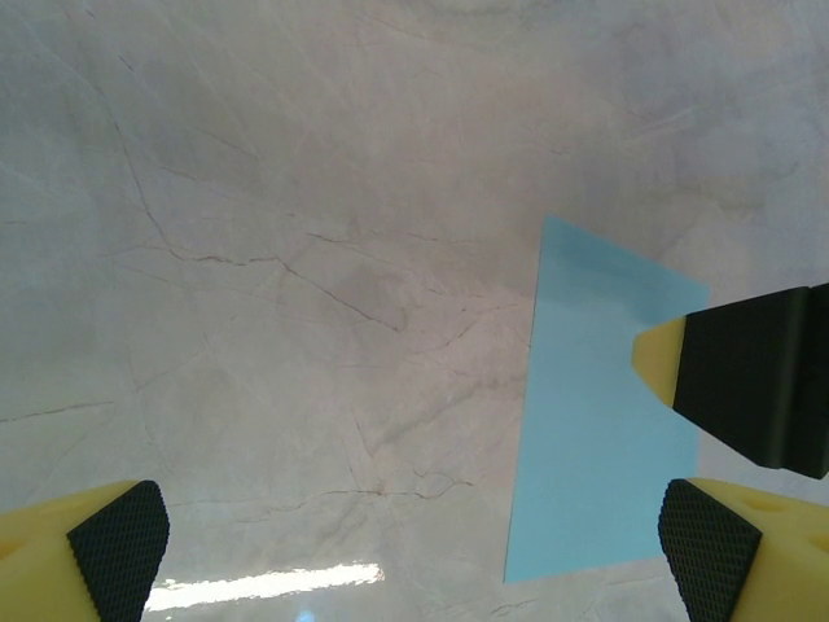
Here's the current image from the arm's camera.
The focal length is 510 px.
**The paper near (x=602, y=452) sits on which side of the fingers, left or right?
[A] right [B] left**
A

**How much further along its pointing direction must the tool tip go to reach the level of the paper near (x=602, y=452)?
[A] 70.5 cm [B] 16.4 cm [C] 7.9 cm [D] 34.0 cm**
B

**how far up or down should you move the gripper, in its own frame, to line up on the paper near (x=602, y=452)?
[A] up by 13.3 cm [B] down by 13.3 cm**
B

